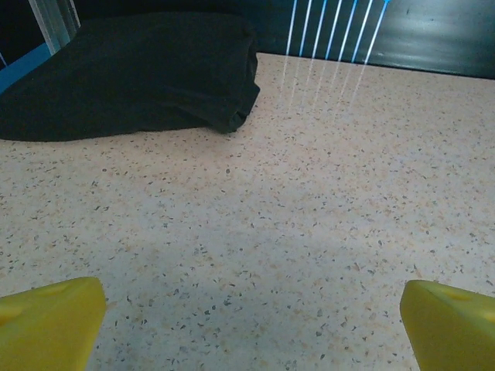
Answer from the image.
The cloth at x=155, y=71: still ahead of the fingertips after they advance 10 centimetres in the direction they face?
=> yes
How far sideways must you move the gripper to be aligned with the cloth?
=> 8.7 centimetres to the left
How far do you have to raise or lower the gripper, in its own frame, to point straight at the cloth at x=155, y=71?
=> 4.2 centimetres up
